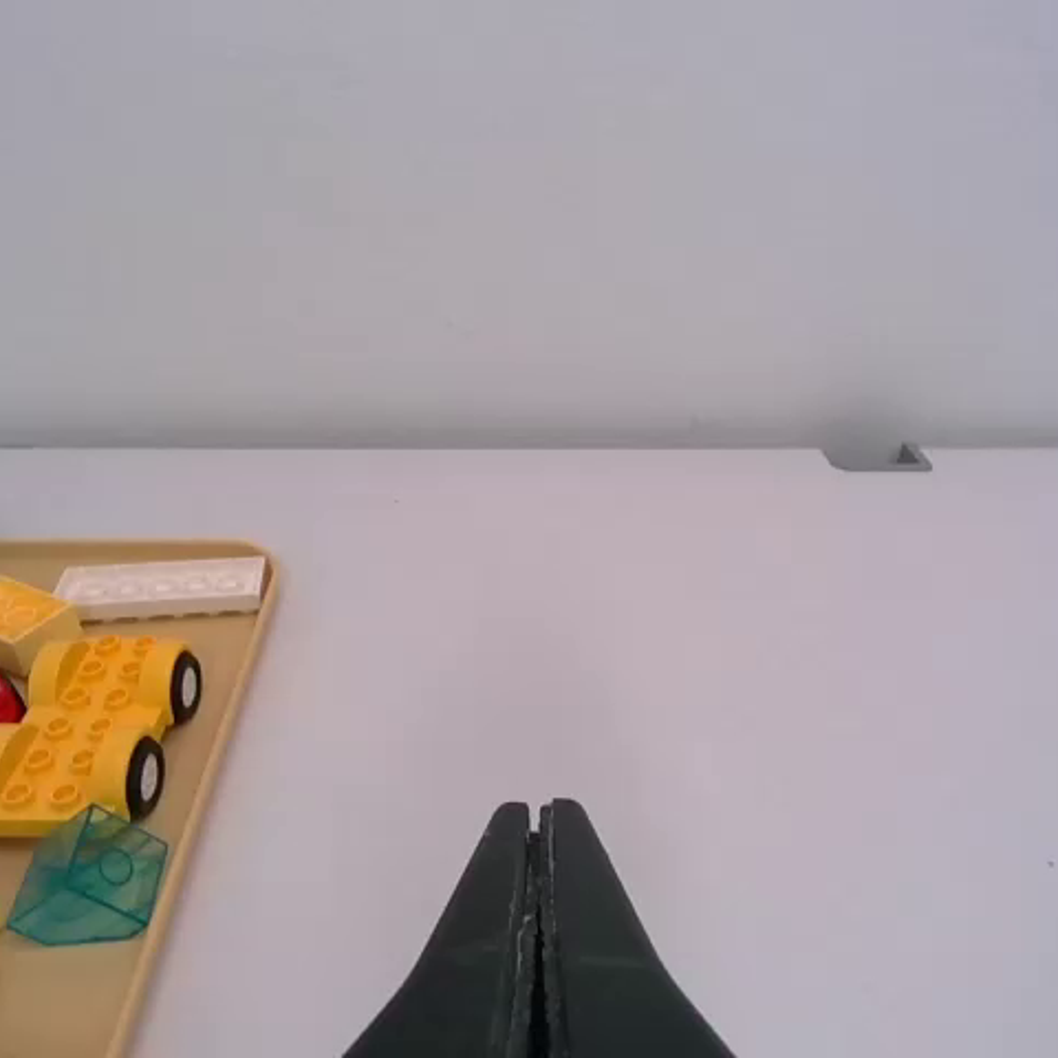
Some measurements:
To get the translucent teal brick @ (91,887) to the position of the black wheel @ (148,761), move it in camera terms 0.000 metres to the right, 0.030 metres up and 0.041 metres forward.
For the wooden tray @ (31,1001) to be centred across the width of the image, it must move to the right.
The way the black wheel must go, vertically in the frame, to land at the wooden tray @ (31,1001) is down.
